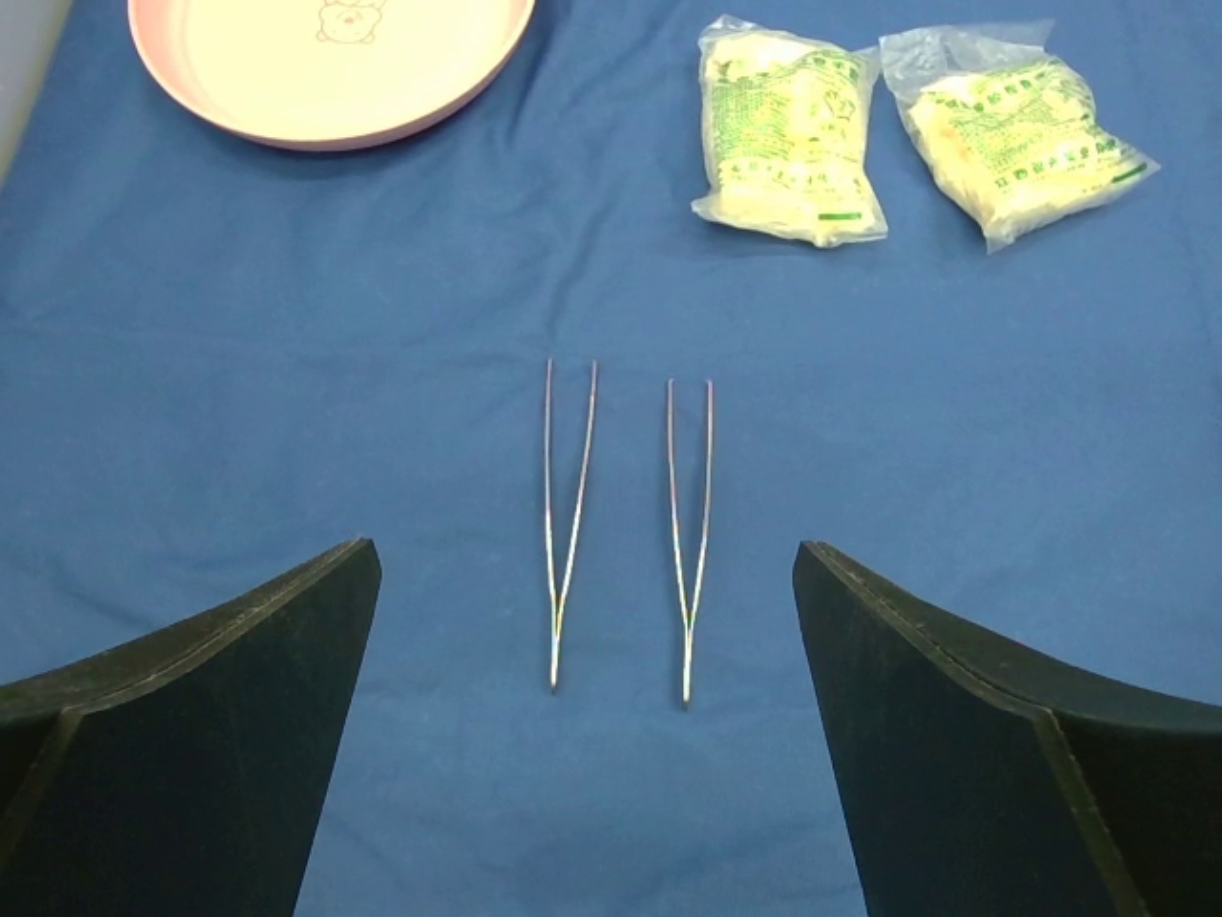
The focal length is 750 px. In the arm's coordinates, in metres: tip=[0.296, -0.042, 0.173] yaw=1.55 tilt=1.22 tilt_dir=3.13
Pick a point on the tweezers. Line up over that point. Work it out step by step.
Tweezers: pixel (558, 593)
Spot straight below the gripper: (601, 645)
Error right in the image: about -0.017 m
Error up in the image: about 0.020 m
Image right, in the arm's axes = (cos(yaw), sin(yaw)) = (cos(1.55), sin(1.55)) = (0.021, 1.000)
Image up, in the arm's axes = (-sin(yaw), cos(yaw)) = (-1.000, 0.021)
Move = error right * image right + error up * image up = -0.017 * (0.021, 1.000) + 0.020 * (-1.000, 0.021) = (-0.020, -0.017) m
Goal = tip + move = (0.296, -0.042) + (-0.020, -0.017) = (0.276, -0.059) m
Distance to move = sqrt((-0.020)^2 + (-0.017)^2) = 0.026 m
Lined up already (within 0.02 m)? 0.026 >= 0.02, so no
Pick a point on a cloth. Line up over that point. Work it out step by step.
Cloth: pixel (273, 354)
Spot straight below the gripper: (601, 645)
Error right in the image: about -0.147 m
Error up in the image: about 0.125 m
Image right, in the arm's axes = (cos(yaw), sin(yaw)) = (cos(1.55), sin(1.55)) = (0.021, 1.000)
Image up, in the arm's axes = (-sin(yaw), cos(yaw)) = (-1.000, 0.021)
Move = error right * image right + error up * image up = -0.147 * (0.021, 1.000) + 0.125 * (-1.000, 0.021) = (-0.128, -0.144) m
Goal = tip + move = (0.296, -0.042) + (-0.128, -0.144) = (0.168, -0.186) m
Distance to move = sqrt((-0.128)^2 + (-0.144)^2) = 0.193 m
Lined up already (within 0.02 m)? 0.193 >= 0.02, so no
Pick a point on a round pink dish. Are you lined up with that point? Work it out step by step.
Round pink dish: pixel (298, 75)
Spot straight below the gripper: (601, 645)
Error right in the image: about -0.158 m
Error up in the image: about 0.285 m
Image right, in the arm's axes = (cos(yaw), sin(yaw)) = (cos(1.55), sin(1.55)) = (0.021, 1.000)
Image up, in the arm's axes = (-sin(yaw), cos(yaw)) = (-1.000, 0.021)
Move = error right * image right + error up * image up = -0.158 * (0.021, 1.000) + 0.285 * (-1.000, 0.021) = (-0.288, -0.152) m
Goal = tip + move = (0.296, -0.042) + (-0.288, -0.152) = (0.008, -0.194) m
Distance to move = sqrt((-0.288)^2 + (-0.152)^2) = 0.326 m
Lined up (within 0.02 m)? 0.326 >= 0.02, so no
